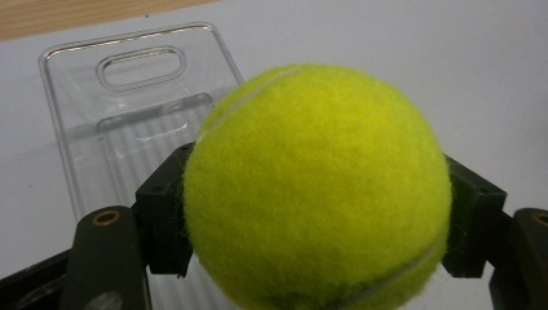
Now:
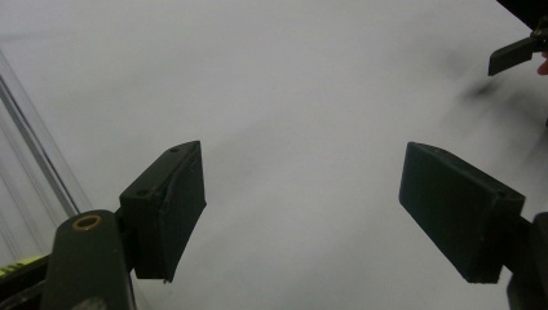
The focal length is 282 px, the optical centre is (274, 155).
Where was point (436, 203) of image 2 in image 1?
on the gripper
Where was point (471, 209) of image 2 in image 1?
on the gripper
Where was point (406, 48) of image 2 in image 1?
[536, 126]
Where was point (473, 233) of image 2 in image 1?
on the gripper
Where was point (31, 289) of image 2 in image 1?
on the gripper
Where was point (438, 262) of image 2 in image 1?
out of view
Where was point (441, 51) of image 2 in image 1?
out of view
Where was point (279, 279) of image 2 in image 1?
out of view
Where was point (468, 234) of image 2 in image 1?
on the gripper
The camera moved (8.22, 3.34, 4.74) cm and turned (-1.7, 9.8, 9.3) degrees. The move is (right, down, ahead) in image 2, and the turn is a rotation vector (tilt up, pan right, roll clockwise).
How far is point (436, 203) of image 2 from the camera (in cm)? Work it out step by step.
Same point in image 1: it moves with the camera, so can't triangulate
Depth by eye ~ 8.6 cm
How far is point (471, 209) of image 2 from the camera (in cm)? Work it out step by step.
Same point in image 1: it moves with the camera, so can't triangulate
Depth by eye ~ 7.4 cm
